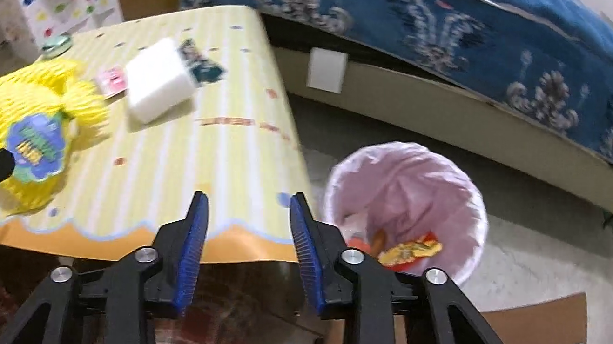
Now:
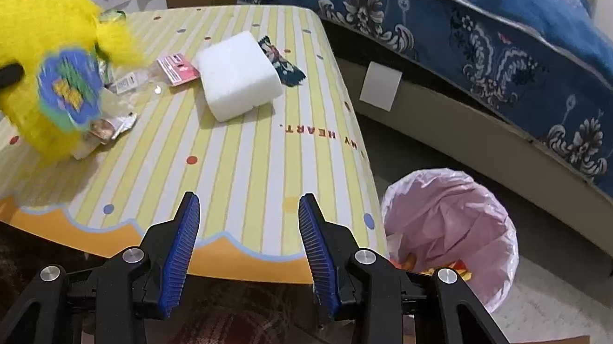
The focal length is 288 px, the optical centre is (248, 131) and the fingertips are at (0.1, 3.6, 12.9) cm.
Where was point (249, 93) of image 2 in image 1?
[163, 94]
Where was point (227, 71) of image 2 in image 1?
[147, 77]
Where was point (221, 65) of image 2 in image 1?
[142, 73]
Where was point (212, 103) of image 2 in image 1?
[134, 109]
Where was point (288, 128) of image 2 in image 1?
[205, 121]
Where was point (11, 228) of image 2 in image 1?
out of view
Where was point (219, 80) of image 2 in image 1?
[140, 87]
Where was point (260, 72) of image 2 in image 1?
[173, 74]
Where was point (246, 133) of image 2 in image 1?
[167, 131]
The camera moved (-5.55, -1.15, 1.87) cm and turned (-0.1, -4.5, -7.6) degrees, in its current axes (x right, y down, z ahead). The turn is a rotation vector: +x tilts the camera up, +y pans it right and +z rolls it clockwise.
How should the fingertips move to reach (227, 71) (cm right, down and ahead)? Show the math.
Same point in image 1: (147, 77)
Lens distortion: too large to triangulate
Depth by eye ≈ 27.3 cm
Right of the camera ≈ -2.1 cm
Down from the camera ≈ -5.8 cm
From the fingertips = (right, down, depth) − fingertips = (-2.1, -5.8, 27.3) − (0.1, 3.6, 12.9) = (-2.2, -9.4, 14.4) cm
If I closed now, would that point be between the fingertips? no
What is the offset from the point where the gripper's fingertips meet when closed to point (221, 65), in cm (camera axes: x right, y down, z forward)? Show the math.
Same point in image 1: (142, 73)
Lens distortion: too large to triangulate
Depth by eye ≈ 28.2 cm
Right of the camera ≈ -2.8 cm
Down from the camera ≈ -6.6 cm
From the fingertips = (right, down, depth) − fingertips = (-2.8, -6.6, 28.2) − (0.1, 3.6, 12.9) = (-2.9, -10.2, 15.3) cm
If I closed now, would that point be between the fingertips? no
